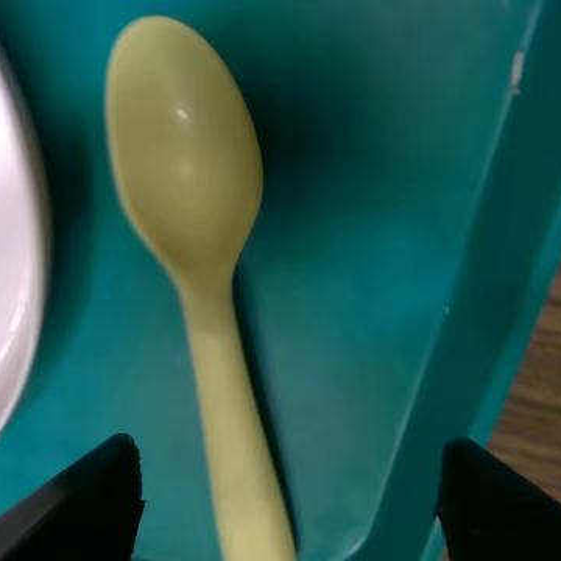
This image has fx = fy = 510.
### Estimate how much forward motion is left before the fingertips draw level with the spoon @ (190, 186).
32 mm

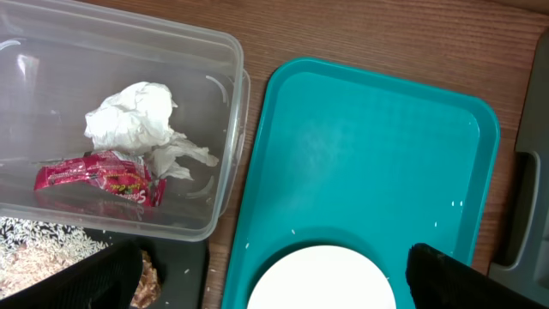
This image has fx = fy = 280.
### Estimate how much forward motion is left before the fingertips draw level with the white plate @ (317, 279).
177 mm

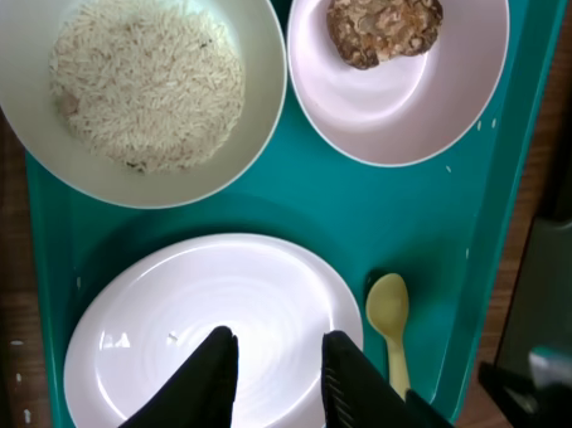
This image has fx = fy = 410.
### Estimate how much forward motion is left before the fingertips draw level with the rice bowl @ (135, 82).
131 mm

